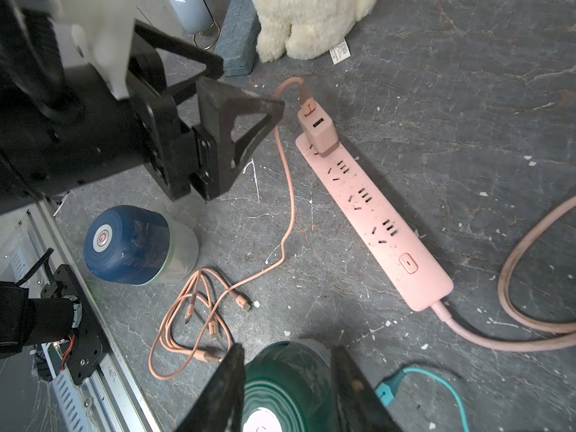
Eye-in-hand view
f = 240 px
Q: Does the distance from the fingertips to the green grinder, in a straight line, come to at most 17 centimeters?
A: yes
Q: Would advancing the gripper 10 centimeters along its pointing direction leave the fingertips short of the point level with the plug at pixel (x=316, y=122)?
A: yes
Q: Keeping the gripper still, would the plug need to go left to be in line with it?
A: yes
